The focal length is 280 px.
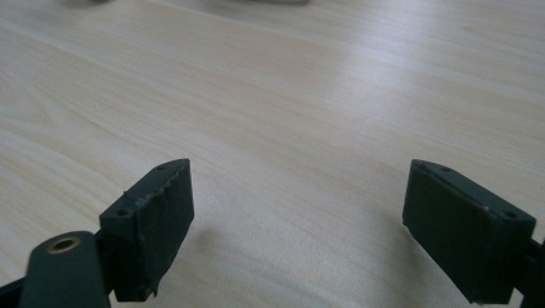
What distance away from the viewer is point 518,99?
5.93 inches

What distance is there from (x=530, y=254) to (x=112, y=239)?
0.093 metres

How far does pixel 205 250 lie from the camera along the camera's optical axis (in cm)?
10.5

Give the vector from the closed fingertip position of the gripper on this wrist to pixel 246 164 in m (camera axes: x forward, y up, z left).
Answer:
(0.015, 0.004, 0.020)

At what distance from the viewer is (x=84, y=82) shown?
165 millimetres

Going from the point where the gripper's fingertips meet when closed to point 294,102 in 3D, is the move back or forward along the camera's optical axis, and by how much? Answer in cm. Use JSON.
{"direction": "forward", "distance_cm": 3.8}

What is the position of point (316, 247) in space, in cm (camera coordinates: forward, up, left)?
(10.5, -3.5, -1.7)

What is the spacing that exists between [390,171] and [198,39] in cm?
15.0

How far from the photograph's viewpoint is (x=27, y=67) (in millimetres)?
175

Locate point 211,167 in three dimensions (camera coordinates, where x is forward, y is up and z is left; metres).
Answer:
(0.127, -0.006, 0.027)

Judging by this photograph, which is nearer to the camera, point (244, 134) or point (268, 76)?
point (244, 134)

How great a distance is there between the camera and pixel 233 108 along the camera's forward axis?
0.149 metres

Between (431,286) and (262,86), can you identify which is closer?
(431,286)

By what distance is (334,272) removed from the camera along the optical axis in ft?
0.326

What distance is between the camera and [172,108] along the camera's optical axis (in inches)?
5.90

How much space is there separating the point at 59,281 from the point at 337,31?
198 millimetres

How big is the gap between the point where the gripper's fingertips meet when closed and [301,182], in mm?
10

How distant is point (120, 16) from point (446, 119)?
23.6 cm

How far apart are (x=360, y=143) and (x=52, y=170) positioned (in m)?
0.145

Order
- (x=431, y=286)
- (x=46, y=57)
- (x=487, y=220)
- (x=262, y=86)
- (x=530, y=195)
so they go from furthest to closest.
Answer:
(x=46, y=57) > (x=262, y=86) > (x=530, y=195) > (x=431, y=286) > (x=487, y=220)

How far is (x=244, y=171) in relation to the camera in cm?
12.5

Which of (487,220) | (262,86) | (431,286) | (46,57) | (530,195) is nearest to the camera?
(487,220)

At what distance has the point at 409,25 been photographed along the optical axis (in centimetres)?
19.6

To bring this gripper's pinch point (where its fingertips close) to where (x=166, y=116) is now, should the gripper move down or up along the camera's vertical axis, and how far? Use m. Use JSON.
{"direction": "up", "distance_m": 0.029}

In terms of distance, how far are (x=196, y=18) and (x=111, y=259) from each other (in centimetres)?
19.3

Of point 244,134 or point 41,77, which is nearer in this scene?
point 244,134

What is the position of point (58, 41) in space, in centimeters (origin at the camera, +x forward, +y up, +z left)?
(19.2, 7.9, 14.8)
